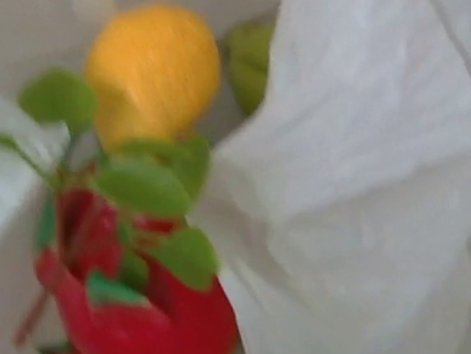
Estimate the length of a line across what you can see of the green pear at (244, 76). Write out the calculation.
Real span ≈ 5.0 cm
Endpoints: (240, 108), (252, 20)
Span in the image = sqrt((252 - 240)^2 + (108 - 20)^2) = 89 px
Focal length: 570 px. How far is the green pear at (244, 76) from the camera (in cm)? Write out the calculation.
Distance = focal length * real span / span in the image = 570 * 5.0 / 89 = 32.0 cm
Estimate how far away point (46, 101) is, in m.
0.179
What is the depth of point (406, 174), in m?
0.172
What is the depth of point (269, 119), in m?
0.186
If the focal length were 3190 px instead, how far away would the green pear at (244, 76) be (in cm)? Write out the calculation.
Distance = focal length * real span / span in the image = 3190 * 5.0 / 89 = 179.2 cm
